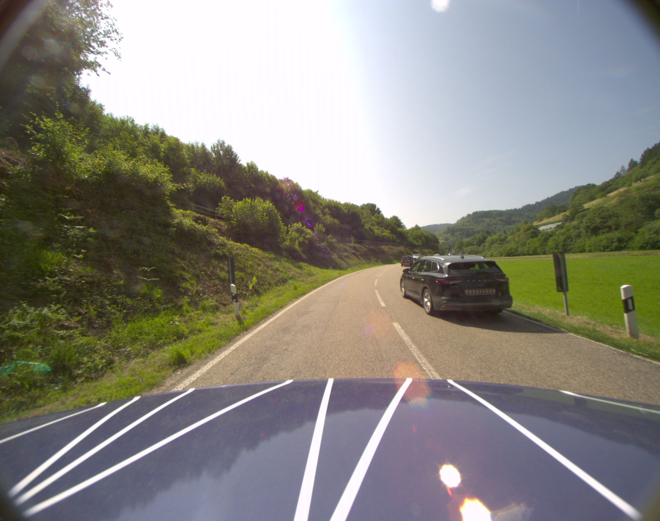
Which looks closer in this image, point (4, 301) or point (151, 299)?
point (4, 301)

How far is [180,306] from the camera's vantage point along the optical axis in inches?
239

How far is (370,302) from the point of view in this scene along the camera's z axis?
8.57 m

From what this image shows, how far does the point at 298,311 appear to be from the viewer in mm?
7712

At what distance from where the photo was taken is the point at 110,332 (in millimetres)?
4273

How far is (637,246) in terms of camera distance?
259 ft

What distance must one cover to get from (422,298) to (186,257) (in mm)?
7894

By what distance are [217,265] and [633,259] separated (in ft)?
209

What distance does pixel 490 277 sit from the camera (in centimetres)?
428

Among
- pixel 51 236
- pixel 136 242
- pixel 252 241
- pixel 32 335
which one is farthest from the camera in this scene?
pixel 252 241

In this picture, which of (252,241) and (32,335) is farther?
(252,241)

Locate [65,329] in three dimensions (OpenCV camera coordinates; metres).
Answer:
(-4.34, 1.07, 3.78)

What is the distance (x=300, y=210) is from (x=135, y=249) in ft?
112

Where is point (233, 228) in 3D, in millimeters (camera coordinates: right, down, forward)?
(-7271, -2606, 17314)

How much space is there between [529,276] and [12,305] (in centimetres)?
855

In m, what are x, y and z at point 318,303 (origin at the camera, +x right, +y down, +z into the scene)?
(-0.50, 1.58, 9.01)

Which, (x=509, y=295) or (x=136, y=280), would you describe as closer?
(x=509, y=295)

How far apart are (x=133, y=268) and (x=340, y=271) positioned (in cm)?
1990

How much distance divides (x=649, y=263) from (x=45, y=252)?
183ft

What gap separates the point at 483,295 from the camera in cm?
419

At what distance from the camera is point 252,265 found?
438 inches

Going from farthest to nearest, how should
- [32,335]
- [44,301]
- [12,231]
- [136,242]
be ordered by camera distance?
[136,242], [12,231], [44,301], [32,335]

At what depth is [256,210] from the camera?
1743 cm
